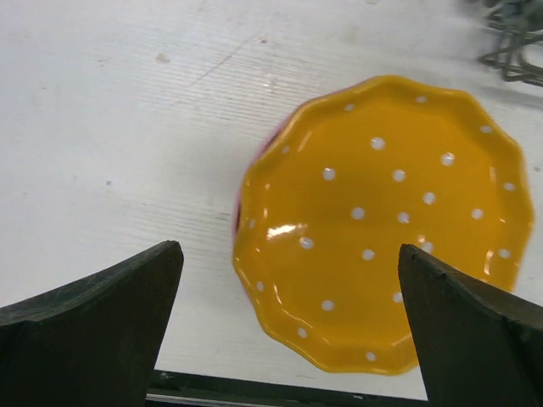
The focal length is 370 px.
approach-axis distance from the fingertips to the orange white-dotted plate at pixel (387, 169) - 9 cm
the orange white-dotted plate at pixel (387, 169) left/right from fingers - right by 6 cm
